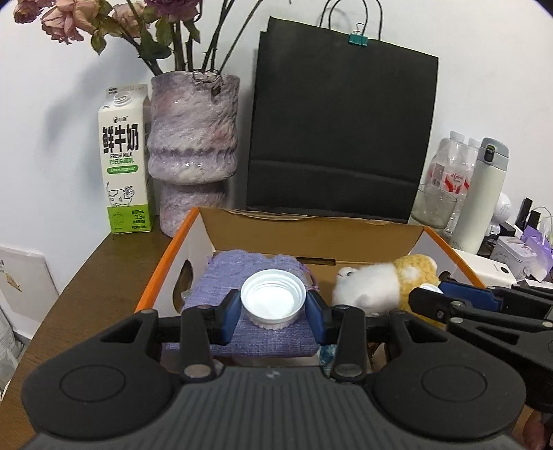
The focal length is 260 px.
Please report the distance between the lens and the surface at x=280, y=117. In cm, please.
The camera is 30.7 centimeters from the surface at x=280, y=117.
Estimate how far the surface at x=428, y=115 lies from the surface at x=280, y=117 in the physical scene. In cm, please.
I get 21.3 centimeters.
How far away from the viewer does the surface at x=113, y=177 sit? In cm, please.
The depth is 32.8 centimeters.
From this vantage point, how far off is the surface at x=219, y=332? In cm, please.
Its depth is about 9.9 centimeters.
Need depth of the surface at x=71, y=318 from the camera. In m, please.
Roughly 0.208 meters from the viewpoint.
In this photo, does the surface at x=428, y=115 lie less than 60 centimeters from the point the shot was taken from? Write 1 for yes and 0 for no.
1
